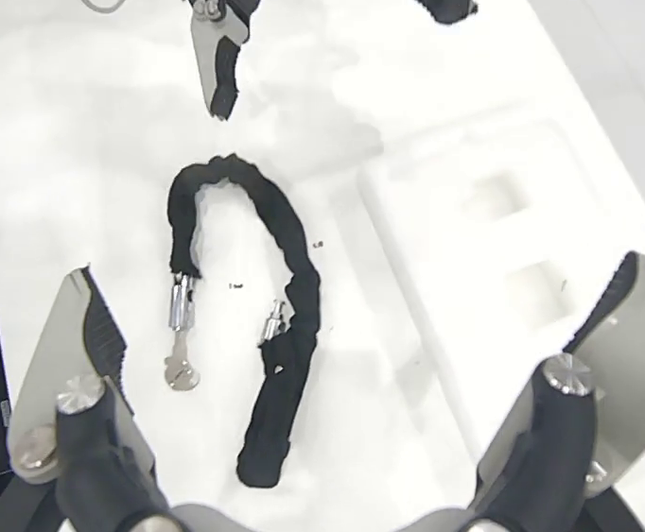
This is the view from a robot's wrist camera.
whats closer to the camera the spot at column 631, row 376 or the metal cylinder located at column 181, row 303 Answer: the spot at column 631, row 376
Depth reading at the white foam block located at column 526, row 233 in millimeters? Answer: 391 millimetres
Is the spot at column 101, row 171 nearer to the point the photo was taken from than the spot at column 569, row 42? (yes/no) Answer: yes
